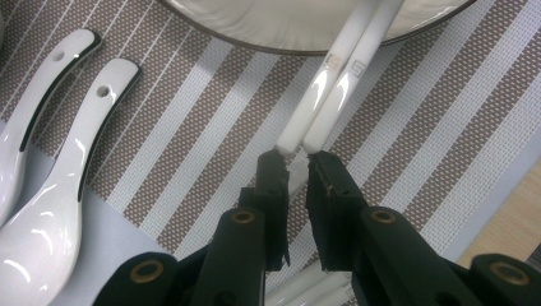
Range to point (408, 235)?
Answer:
62 millimetres.
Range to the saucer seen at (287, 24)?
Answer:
124 millimetres.
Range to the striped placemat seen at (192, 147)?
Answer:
140 millimetres.
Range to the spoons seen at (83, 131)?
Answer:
131 millimetres.
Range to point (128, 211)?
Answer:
143 millimetres.
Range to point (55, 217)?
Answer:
136 millimetres.
